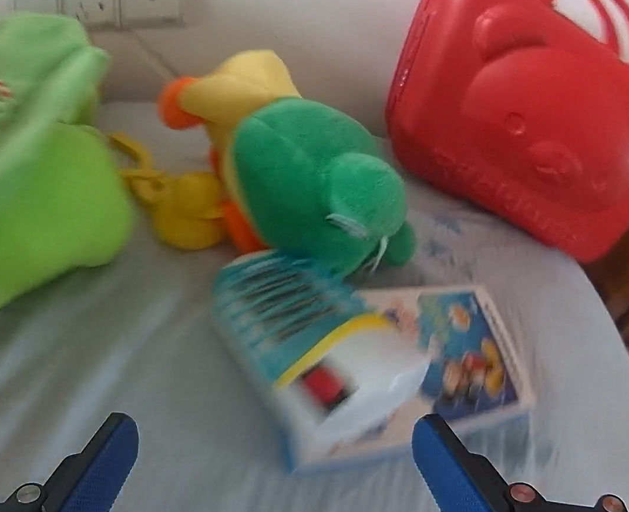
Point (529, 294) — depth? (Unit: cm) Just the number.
29.0

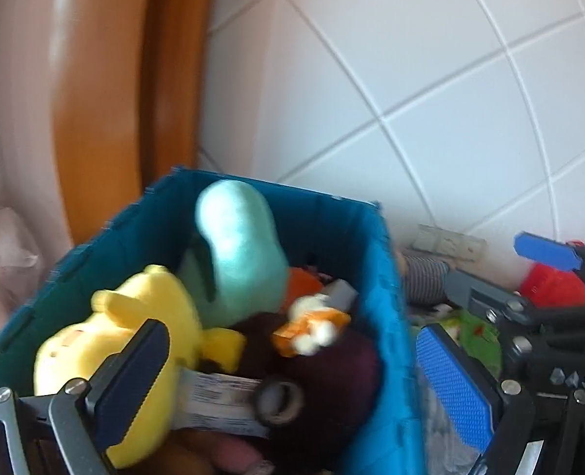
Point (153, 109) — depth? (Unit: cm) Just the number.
58.2

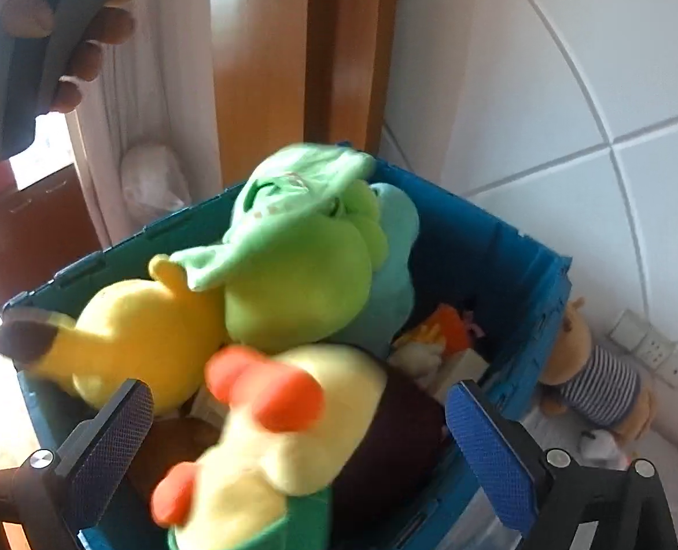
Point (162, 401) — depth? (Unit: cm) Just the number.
25.4

